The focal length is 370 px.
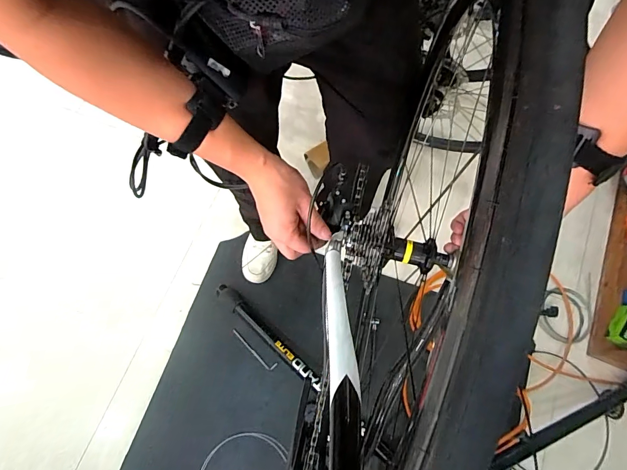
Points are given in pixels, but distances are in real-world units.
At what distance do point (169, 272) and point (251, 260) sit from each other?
0.919ft

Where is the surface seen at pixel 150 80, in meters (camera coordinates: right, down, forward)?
(-0.145, -0.137, 0.330)

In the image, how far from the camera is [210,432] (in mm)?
1092

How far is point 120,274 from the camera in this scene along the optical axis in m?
1.104

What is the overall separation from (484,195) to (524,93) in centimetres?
4.2

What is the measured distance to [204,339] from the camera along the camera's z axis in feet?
3.693

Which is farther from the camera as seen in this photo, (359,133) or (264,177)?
(359,133)

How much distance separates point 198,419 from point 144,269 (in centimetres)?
47.8

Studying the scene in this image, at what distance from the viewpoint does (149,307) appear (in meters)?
1.149

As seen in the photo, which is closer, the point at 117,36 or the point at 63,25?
the point at 63,25

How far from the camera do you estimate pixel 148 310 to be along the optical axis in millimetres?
1147

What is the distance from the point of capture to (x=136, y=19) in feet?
1.298

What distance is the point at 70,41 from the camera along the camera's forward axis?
0.284 m

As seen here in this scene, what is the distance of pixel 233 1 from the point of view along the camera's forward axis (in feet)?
1.115

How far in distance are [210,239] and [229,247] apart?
4.68 inches

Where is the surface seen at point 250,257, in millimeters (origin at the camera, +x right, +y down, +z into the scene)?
(-196, 69, 1149)

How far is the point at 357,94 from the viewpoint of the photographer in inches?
24.45

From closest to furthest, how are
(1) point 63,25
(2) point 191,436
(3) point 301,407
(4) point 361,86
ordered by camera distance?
(1) point 63,25
(4) point 361,86
(3) point 301,407
(2) point 191,436

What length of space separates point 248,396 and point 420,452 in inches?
40.95

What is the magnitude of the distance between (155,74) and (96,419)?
3.770 ft

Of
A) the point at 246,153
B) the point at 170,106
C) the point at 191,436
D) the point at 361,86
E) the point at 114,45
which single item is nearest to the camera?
the point at 114,45

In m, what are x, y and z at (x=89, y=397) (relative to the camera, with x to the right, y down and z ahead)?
(-0.649, 0.470, 1.078)

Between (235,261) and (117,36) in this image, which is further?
(235,261)
